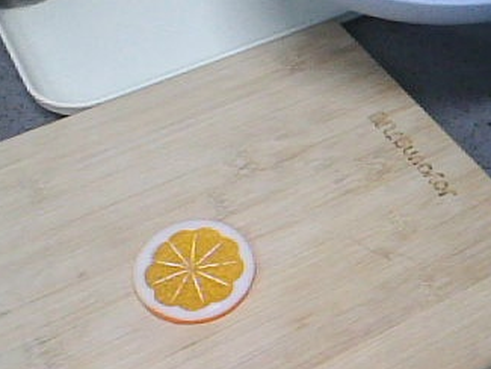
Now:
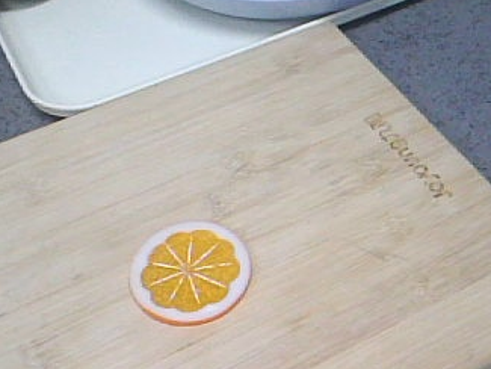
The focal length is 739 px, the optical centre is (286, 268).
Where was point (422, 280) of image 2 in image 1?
[426, 279]
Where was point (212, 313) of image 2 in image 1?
[215, 312]
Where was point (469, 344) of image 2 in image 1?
[473, 343]
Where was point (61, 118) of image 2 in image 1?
[64, 116]
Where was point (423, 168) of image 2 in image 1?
[428, 167]
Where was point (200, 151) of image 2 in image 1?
[203, 150]
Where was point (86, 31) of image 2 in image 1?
[90, 28]
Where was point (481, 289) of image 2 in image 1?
[485, 288]
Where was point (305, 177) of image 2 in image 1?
[309, 176]
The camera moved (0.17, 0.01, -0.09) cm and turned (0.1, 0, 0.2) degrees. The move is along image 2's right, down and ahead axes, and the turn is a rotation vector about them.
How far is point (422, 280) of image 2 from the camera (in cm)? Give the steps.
Match in image 1: (426, 279)
Lens distortion: small
Corrected for the turn = (426, 279) rotated by (-0.1, 0, -0.2) degrees = (426, 280)
Parallax in x = 426 - 422 = 4 px, too small to triangulate
Depth by eye ≈ 34.7 cm
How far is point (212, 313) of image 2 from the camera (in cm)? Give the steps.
Match in image 1: (215, 312)
Lens distortion: small
Corrected for the turn = (215, 312) rotated by (-0.1, 0, -0.2) degrees = (215, 314)
Parallax in x = 215 - 212 = 3 px, too small to triangulate
Depth by eye ≈ 33.5 cm
